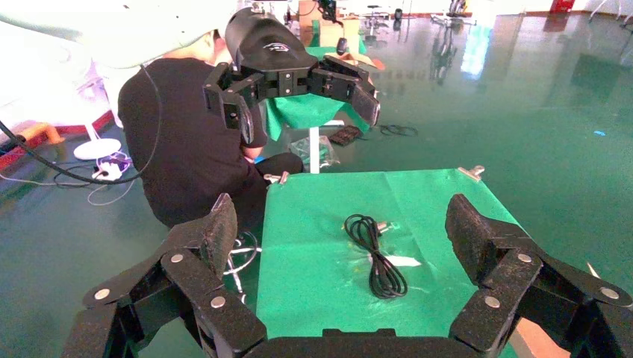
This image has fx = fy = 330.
<question>What's the depth of the point at 525,111 in this frame? Give it in metres. Number only.</question>
<answer>2.6</answer>
<question>What's the depth of the point at 363,240 in this frame? Give it in metres. Number only.</question>
<answer>0.7</answer>
<question>What's the depth of the point at 366,302 in this frame? Give it in metres. Number only.</question>
<answer>0.6</answer>
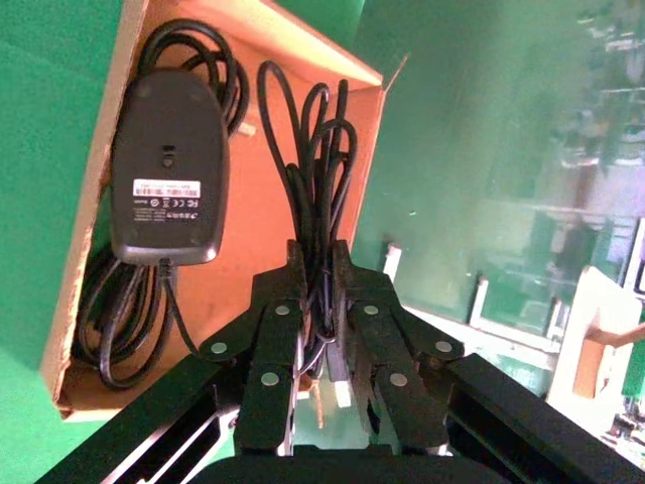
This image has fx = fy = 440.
<question>What's the depth of the point at 278,117 in this frame? Give it in metres. Number only.</question>
<answer>0.3</answer>
<question>What's the depth of the black mouse at 166,166 in this frame? Give it in metres. Number only.</question>
<answer>0.2</answer>
<question>What's the depth of the box at 256,216 in this frame? Give it in metres. Number only.</question>
<answer>0.3</answer>
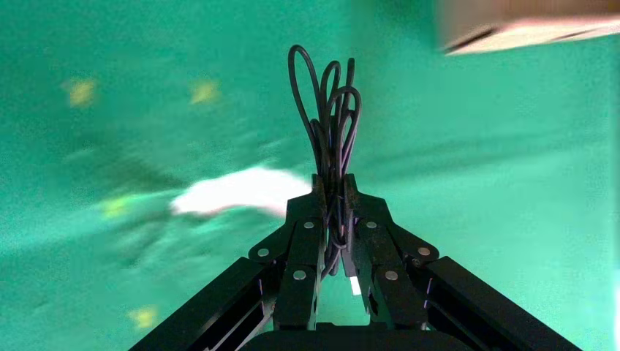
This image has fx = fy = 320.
<question>What's the depth of the point at 208,109 in this frame? Give it in metres. Number only.</question>
<answer>0.2</answer>
<question>What's the depth of the point at 130,26 in this frame? Give it in metres. Number only.</question>
<answer>0.2</answer>
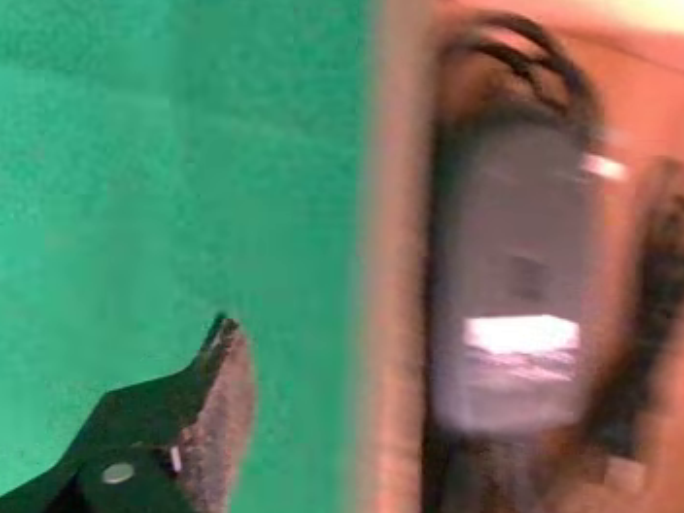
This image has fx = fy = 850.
<question>What's the depth of the point at 6,138 in this frame? Give it in metres. Number only.</question>
<answer>0.3</answer>
<question>What's the depth of the box at 397,307 in this frame? Give it in metres. Number only.</question>
<answer>0.3</answer>
